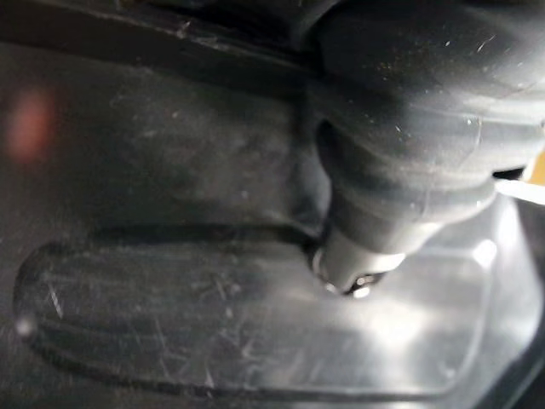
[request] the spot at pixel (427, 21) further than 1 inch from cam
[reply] Yes.
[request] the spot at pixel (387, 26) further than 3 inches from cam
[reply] No.
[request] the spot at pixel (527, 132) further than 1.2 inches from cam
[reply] Yes.
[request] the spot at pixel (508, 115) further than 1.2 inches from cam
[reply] Yes.
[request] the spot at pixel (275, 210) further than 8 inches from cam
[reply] No.
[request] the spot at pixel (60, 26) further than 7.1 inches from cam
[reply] No.
